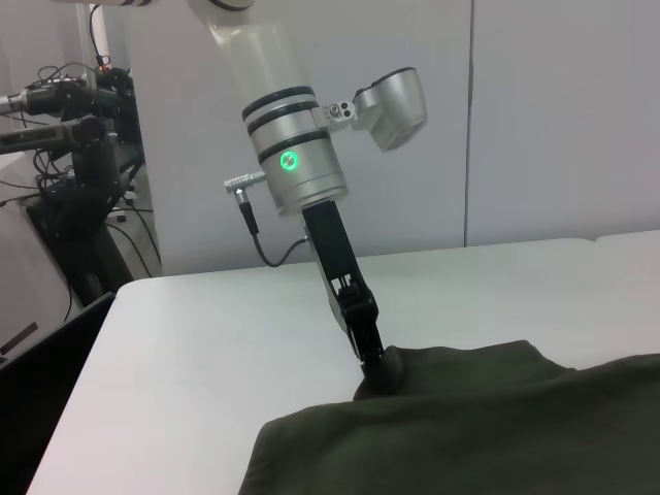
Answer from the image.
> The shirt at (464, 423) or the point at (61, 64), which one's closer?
the shirt at (464, 423)
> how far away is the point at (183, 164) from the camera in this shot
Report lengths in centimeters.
75.6 centimeters
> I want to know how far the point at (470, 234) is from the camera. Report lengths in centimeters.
83.9 centimeters
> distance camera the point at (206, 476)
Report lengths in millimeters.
415 millimeters
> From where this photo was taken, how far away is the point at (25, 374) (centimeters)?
59.5 centimeters
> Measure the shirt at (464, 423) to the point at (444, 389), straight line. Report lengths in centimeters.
5.6 centimeters
